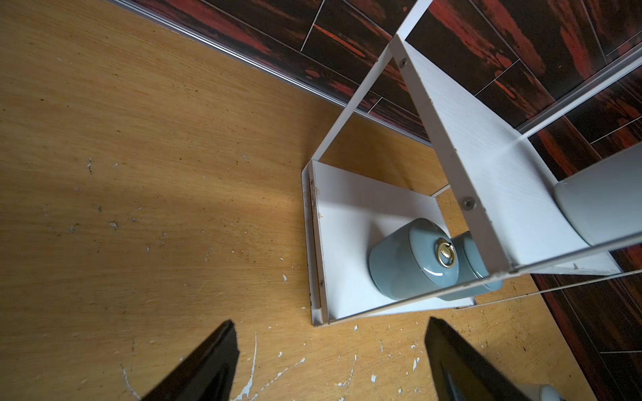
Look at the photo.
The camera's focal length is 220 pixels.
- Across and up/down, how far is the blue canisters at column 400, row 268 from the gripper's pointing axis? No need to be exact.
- 3 inches to the right, 3 inches down.
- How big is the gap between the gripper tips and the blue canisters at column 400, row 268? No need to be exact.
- 6 inches.
